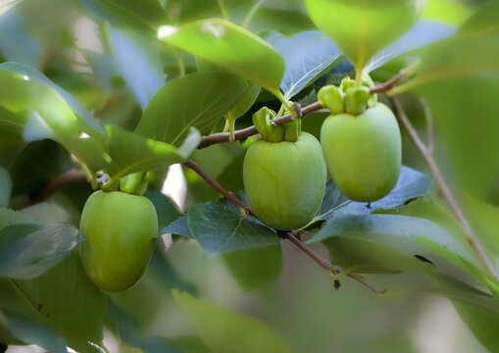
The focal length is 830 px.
Tell me the width of the green persimmon fruit seen at [117, 238] in the real world.
~3.9 cm
Planning a pinch grasp on the brown branch seen at [287, 233]: how wide is it?
~0.3 cm
Calculate the distance from the green leaf seen at [390, 243] to the brown branch seen at [287, 233].
~6.2 cm
